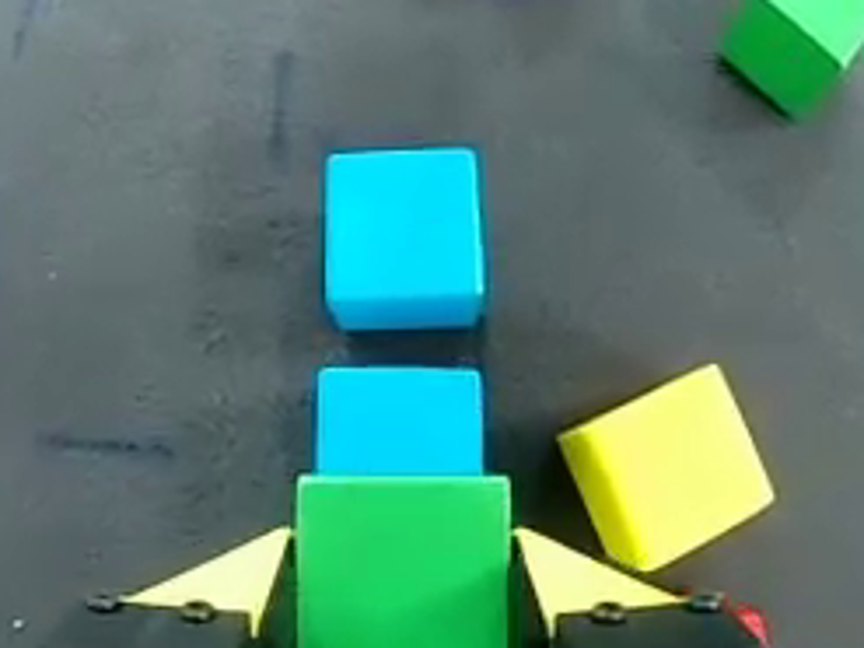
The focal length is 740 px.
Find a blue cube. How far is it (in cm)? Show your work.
Position in the image: (404, 271)
Edges: (327, 239), (480, 239)
Size in the image = 480 − 327 = 153 px
Physical size ≈ 3.0 cm
Depth = focal length × physical size ÷ size in the image = 740 × 3.0 ÷ 153 = 14.5 cm
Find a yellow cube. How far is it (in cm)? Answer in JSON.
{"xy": [666, 471], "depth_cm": 12.8}
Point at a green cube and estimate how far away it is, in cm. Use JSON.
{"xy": [404, 558], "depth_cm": 9.8}
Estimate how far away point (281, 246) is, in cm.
17.4
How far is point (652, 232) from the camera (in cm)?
17.2
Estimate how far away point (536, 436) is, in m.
0.16
